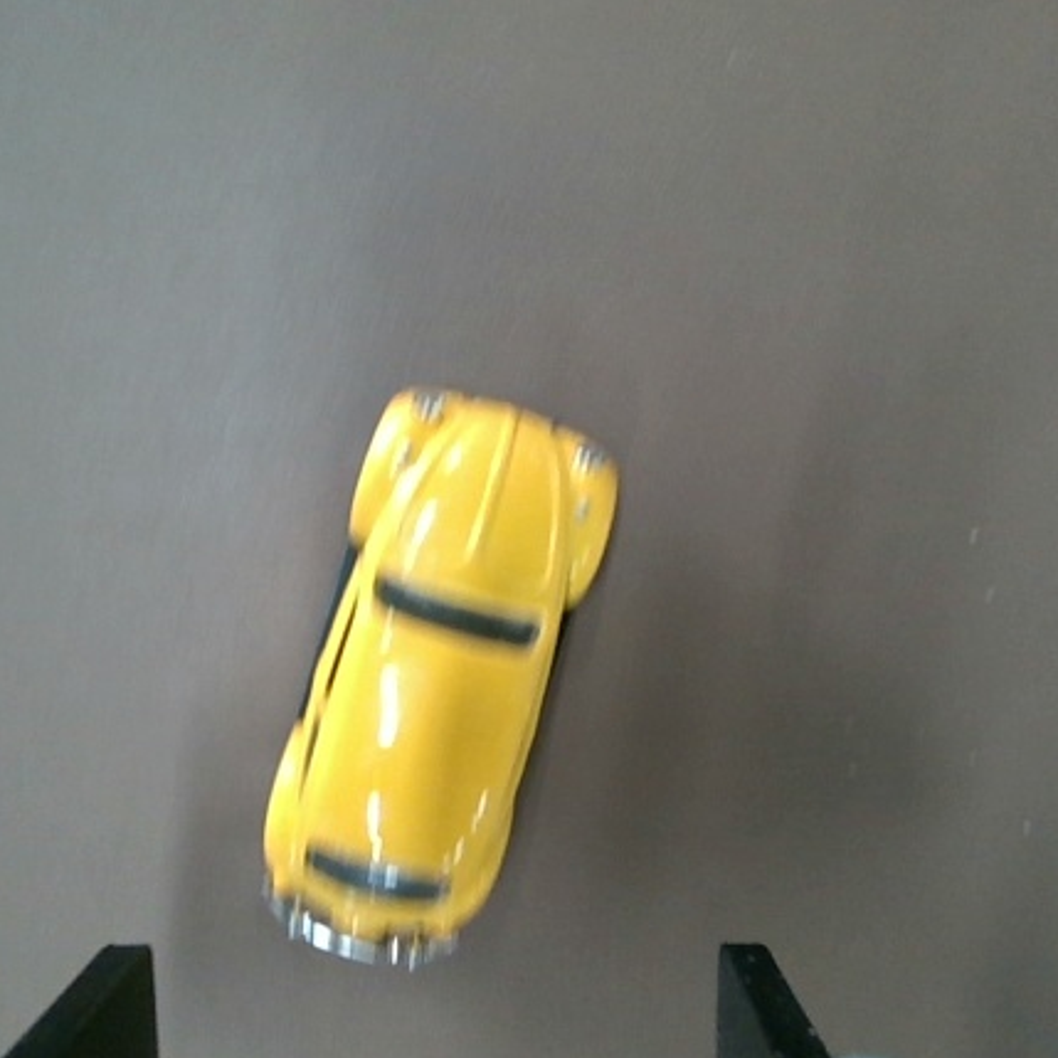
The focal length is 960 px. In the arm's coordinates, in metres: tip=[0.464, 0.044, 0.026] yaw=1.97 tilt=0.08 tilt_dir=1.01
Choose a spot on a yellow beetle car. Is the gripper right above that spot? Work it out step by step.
Yellow beetle car: pixel (482, 514)
Going straight down, the gripper lands at: (439, 921)
Offset right in the image ≈ 0.009 m
Offset up in the image ≈ 0.075 m
Image right, in the arm's axes = (cos(yaw), sin(yaw)) = (cos(1.97), sin(1.97)) = (-0.389, 0.921)
Image up, in the arm's axes = (-sin(yaw), cos(yaw)) = (-0.921, -0.389)
Move = offset right * image right + offset up * image up = 0.009 * (-0.389, 0.921) + 0.075 * (-0.921, -0.389) = (-0.073, -0.021) m
New position = tip + move = (0.464, 0.044) + (-0.073, -0.021) = (0.391, 0.023) m
Distance to move = sqrt((-0.073)^2 + (-0.021)^2) = 0.076 m
Lined up (within 0.02 m)? 0.076 >= 0.02, so no
